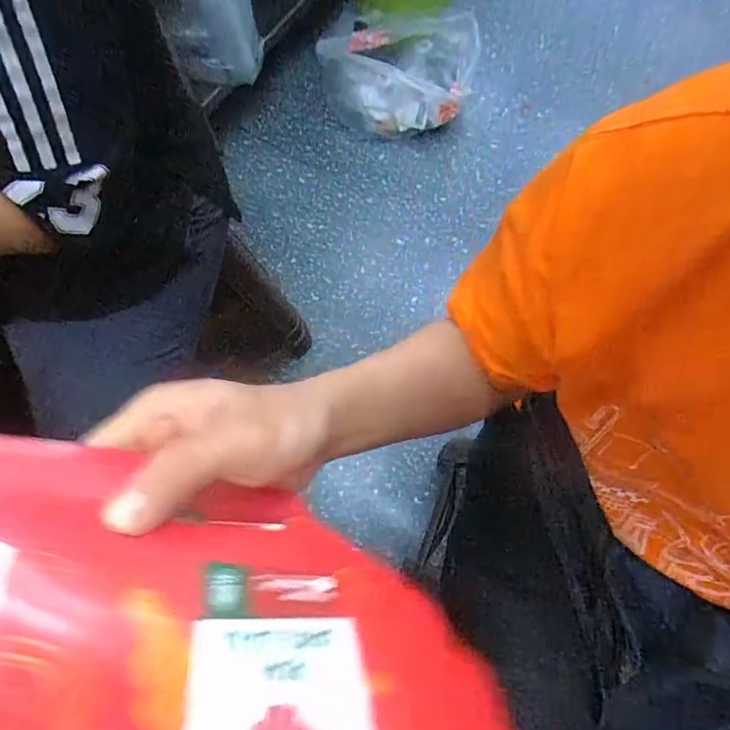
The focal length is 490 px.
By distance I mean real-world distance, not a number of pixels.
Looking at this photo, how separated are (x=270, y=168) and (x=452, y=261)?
0.638 m

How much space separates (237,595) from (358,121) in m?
1.501

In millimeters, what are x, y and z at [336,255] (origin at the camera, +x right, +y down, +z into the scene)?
(-84, -322, 1417)

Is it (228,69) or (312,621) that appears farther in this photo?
(228,69)

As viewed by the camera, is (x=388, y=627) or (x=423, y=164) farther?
(x=423, y=164)

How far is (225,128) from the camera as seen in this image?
149.7 centimetres

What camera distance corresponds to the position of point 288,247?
1.432 meters

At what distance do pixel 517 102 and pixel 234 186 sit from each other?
2.863 feet

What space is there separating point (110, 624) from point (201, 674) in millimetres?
35

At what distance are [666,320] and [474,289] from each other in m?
0.166

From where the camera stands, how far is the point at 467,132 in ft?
4.698

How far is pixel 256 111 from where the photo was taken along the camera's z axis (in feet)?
4.923

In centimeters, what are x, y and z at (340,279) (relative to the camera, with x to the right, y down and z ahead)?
(-6.9, -24.8, 139.7)

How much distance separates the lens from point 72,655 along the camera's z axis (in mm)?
156

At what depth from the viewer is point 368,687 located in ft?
0.658

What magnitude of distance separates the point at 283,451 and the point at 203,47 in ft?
4.771

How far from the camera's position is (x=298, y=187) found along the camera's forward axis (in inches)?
58.03

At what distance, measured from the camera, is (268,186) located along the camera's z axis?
1.477 meters

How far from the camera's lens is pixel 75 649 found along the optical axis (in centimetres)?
15.7

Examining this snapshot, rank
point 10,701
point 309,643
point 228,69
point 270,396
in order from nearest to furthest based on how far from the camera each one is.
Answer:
1. point 10,701
2. point 309,643
3. point 270,396
4. point 228,69

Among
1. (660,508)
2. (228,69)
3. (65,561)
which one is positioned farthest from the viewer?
(228,69)

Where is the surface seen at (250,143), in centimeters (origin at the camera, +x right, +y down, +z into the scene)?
(-36.1, -70.1, 152.3)

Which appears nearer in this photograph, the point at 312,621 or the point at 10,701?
the point at 10,701
